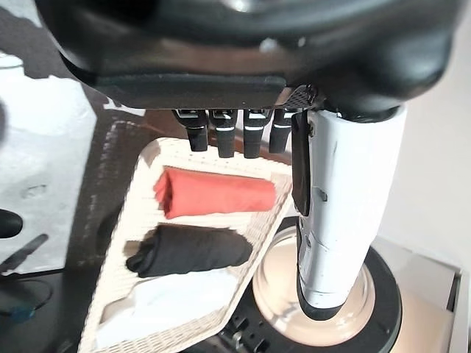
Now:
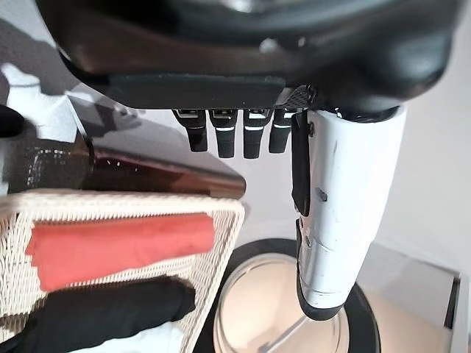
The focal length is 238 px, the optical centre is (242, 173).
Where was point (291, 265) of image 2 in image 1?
hidden
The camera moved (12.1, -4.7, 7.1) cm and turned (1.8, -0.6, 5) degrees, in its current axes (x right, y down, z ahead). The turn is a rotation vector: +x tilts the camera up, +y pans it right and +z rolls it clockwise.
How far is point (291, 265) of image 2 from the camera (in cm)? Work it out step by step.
Same point in image 1: hidden, so can't triangulate
Depth ≈ 56.0 cm
